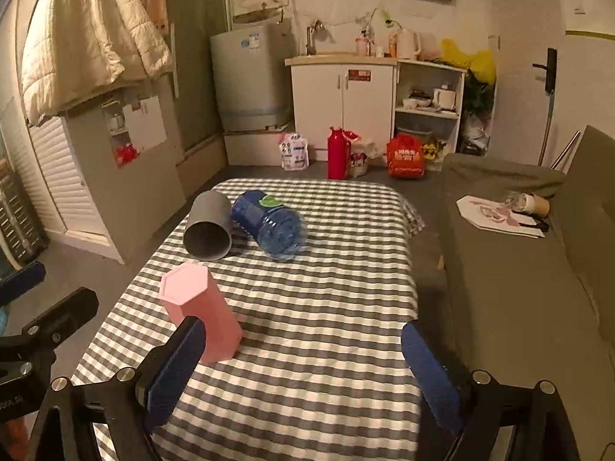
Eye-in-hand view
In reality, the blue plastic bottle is 2.3 in wide.
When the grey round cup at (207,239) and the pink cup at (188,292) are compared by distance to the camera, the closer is the pink cup.
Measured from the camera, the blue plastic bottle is 13.5 in away.
